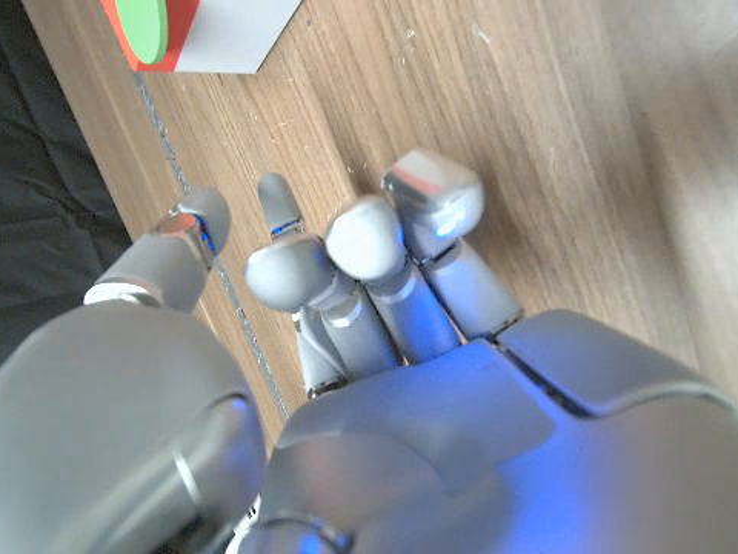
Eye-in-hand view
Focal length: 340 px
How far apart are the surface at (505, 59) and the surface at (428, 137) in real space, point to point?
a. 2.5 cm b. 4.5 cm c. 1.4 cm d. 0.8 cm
b
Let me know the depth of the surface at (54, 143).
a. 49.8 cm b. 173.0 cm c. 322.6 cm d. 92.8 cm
a
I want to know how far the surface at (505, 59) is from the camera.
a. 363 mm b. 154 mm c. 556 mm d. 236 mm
b
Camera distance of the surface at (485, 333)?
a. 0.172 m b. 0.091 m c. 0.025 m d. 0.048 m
b
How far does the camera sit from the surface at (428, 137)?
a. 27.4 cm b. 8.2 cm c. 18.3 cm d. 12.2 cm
c
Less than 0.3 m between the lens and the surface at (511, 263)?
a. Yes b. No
a
